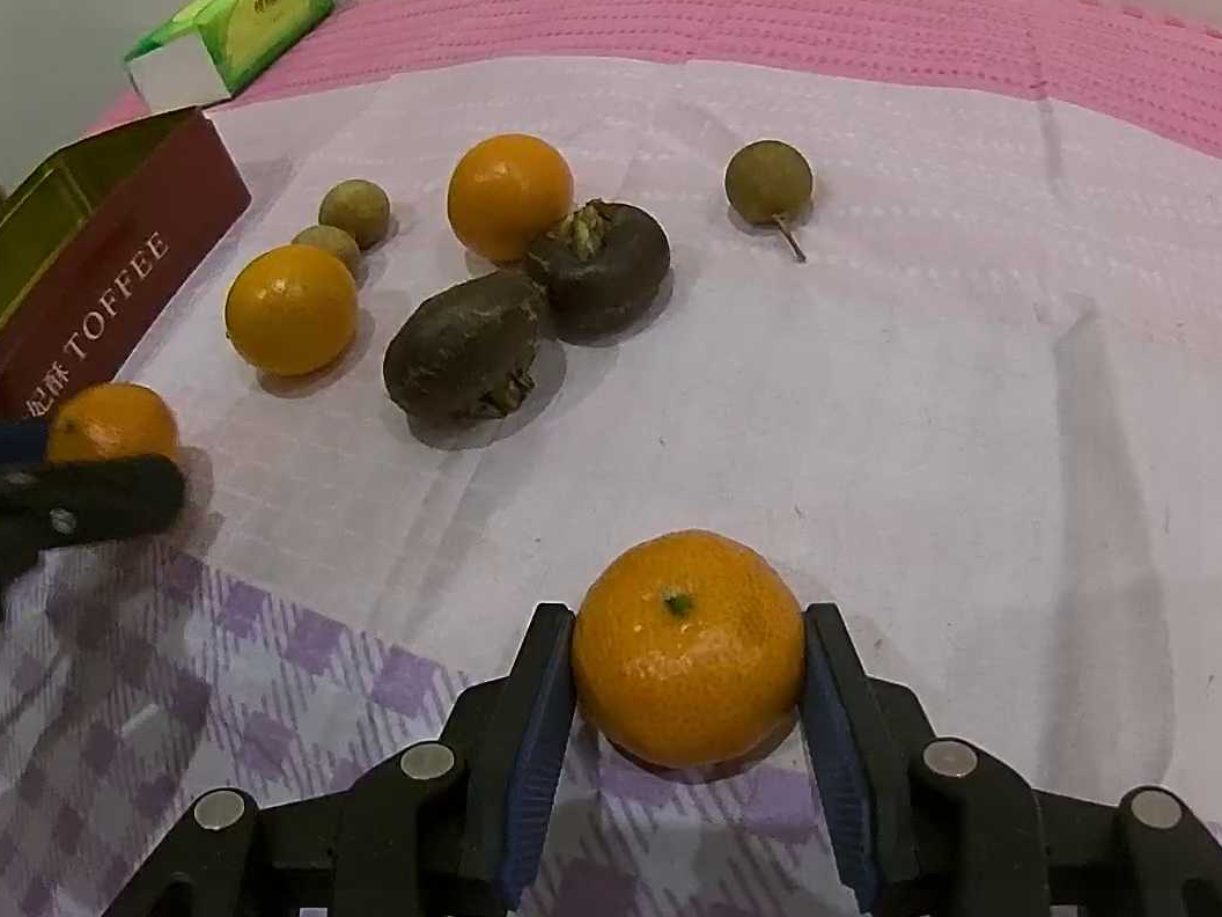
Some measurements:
Would a ruler show the tangerine at (x=685, y=631) as wider than 0.02 metres? (yes/no)
=> yes
Tell which is farther away: the tangerine at (x=685, y=631) or the dark fruit at (x=602, y=265).
=> the dark fruit
Can you measure the dark fruit at (x=602, y=265) to the tangerine at (x=685, y=631)?
=> approx. 0.095 metres
